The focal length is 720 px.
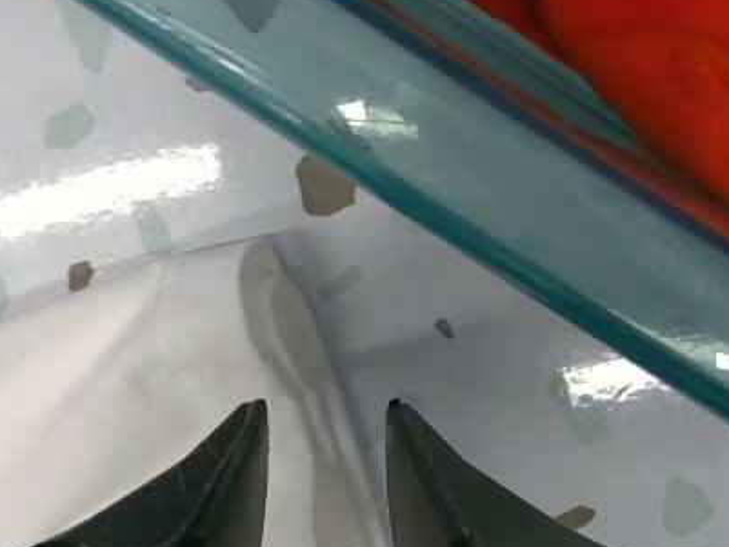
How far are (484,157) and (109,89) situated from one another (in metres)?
0.118

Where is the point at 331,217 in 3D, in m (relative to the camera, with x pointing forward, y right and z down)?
(0.158, -0.007, -0.012)

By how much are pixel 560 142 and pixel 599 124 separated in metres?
0.045

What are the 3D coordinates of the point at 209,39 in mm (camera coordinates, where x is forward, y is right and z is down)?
(69, -15, -22)

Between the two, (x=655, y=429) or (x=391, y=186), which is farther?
(x=655, y=429)

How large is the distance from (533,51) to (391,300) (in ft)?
0.210

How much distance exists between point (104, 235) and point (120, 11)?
10.5 cm

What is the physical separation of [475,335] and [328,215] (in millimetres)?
42

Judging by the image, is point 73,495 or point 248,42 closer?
point 248,42

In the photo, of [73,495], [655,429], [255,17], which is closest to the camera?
[255,17]

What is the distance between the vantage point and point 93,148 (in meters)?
0.163

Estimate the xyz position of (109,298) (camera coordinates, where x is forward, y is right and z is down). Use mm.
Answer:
(168, -61, 6)

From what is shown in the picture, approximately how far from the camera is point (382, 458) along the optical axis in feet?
0.550

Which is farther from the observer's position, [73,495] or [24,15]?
[73,495]

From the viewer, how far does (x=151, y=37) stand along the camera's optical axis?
71 millimetres

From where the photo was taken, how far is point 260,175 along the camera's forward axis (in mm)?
159

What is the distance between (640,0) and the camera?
10.5 centimetres

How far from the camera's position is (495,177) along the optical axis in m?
0.068

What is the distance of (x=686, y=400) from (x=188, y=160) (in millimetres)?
120

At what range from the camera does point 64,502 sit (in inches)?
7.34

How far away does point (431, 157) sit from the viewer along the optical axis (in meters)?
0.069

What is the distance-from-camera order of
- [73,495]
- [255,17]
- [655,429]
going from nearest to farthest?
[255,17] → [655,429] → [73,495]

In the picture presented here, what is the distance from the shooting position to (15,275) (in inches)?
6.82
